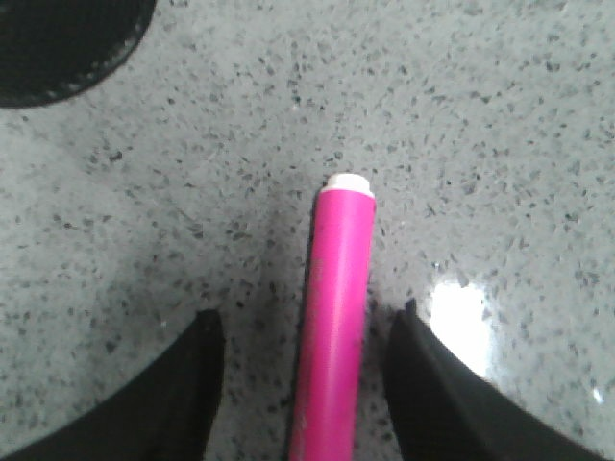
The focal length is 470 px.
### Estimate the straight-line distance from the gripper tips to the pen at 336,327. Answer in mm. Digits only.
9

